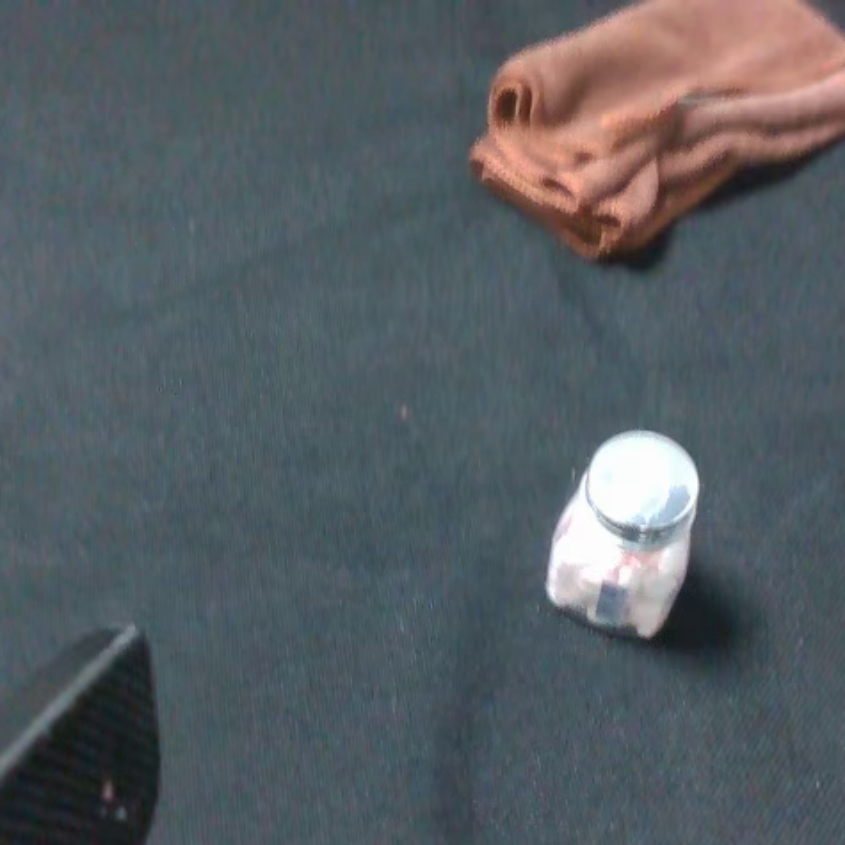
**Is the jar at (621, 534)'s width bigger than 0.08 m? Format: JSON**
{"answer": false}

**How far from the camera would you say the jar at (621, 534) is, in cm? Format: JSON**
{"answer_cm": 30.1}

